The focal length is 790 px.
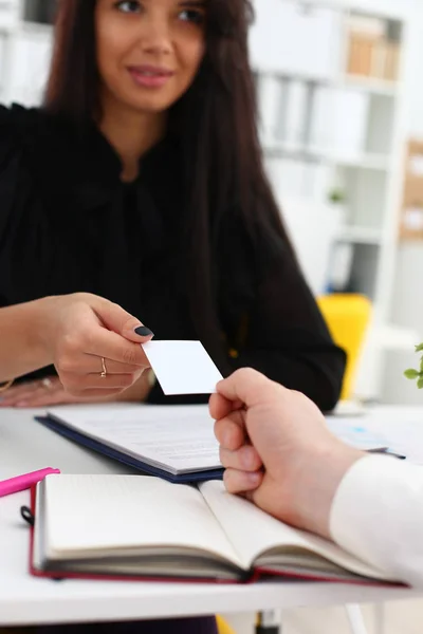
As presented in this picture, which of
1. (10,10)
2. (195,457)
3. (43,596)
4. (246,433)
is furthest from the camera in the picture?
(10,10)

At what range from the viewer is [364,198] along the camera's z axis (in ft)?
15.0

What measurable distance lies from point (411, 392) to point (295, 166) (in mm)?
1350

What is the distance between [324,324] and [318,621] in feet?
3.38

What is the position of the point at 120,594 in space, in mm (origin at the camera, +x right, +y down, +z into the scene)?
(-54, 165, 470)

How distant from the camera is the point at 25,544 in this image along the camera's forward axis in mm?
553

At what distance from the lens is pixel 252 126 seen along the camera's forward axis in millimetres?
1522

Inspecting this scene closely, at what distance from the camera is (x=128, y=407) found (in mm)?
1146

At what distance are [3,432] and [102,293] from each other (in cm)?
46

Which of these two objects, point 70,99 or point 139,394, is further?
point 70,99

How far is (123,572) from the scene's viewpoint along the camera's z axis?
0.49 m

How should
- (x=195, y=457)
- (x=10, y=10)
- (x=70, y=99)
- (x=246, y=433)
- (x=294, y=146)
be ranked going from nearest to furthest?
1. (x=246, y=433)
2. (x=195, y=457)
3. (x=70, y=99)
4. (x=10, y=10)
5. (x=294, y=146)

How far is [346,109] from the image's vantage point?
166 inches

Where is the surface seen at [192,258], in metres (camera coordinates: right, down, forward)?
(-0.03, -0.10, 1.40)

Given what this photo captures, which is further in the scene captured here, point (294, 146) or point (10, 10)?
point (294, 146)

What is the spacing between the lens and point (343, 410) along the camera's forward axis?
128cm

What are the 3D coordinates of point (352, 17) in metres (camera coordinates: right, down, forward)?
(0.75, -1.59, 4.20)

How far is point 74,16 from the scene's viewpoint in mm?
1400

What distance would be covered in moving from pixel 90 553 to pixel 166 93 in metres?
1.04

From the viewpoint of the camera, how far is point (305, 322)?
1360mm

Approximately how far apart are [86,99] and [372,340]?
8.08 ft

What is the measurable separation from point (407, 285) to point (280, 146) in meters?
1.20

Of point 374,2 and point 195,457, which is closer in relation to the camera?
point 195,457
